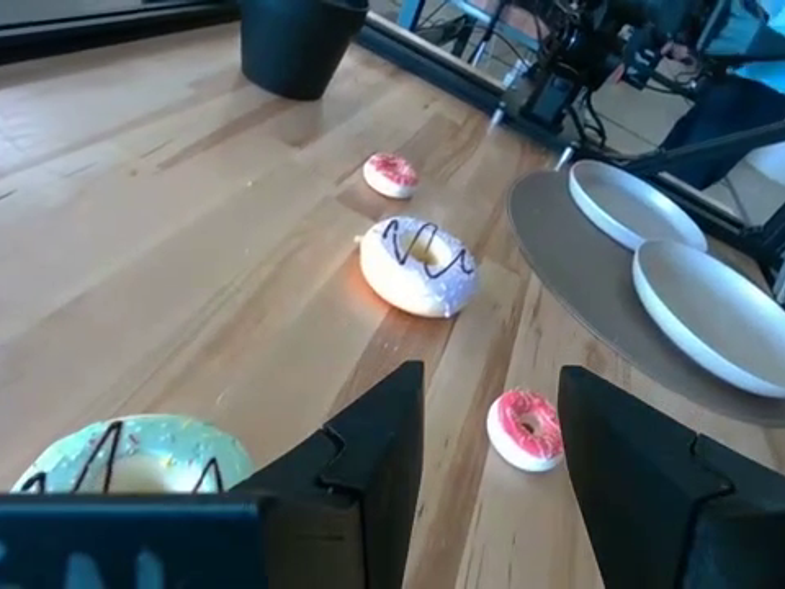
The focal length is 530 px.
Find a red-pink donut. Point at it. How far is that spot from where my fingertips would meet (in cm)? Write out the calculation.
Where the fingertips would meet: pixel (504, 392), depth ≈ 11.0 cm
Red-pink donut: pixel (391, 177), depth ≈ 46.8 cm
Forward = object depth − fingertip depth = 46.8 − 11.0 = 35.8 cm
Right of the fingertips ≈ -6.6 cm
Down from the fingertips ≈ -12.7 cm
Distance = √(forward² + right² + down²) = √(35.8² + (-6.6)² + (-12.7)²) = 38.6 cm
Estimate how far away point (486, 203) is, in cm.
54.1
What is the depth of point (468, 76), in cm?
79.0
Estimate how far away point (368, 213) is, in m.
0.439
